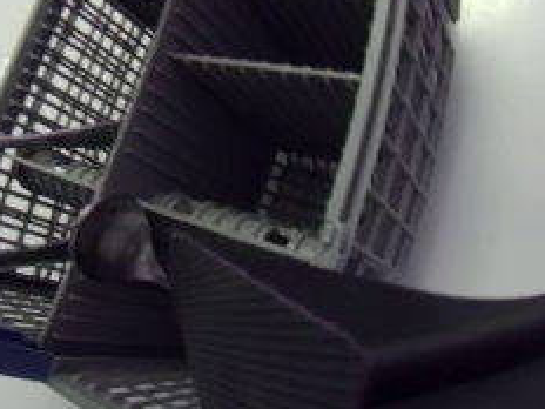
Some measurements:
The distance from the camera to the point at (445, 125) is 24.5 cm.
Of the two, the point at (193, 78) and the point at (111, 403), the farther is the point at (193, 78).
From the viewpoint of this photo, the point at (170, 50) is 17.1 cm away.
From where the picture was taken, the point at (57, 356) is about 15.6 cm away.
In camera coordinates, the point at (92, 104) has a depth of 23.0 cm.
